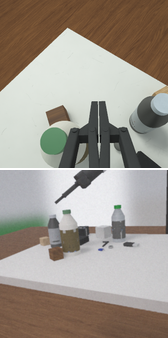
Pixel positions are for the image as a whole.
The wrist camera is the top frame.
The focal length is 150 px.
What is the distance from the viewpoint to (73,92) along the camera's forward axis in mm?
376

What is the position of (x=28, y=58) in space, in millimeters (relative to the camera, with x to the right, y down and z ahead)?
(-498, -227, 1443)

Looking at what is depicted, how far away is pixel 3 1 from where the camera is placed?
5.917 ft

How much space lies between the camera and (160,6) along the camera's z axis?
1570 mm

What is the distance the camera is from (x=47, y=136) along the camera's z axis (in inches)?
7.13

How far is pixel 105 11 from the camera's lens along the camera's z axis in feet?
5.287

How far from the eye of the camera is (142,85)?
1.199 feet

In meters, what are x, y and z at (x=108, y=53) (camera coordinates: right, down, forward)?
(0.066, -0.081, 0.414)

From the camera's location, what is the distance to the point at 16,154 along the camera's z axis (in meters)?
0.330

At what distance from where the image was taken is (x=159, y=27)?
1455mm

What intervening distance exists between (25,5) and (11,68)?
785 mm
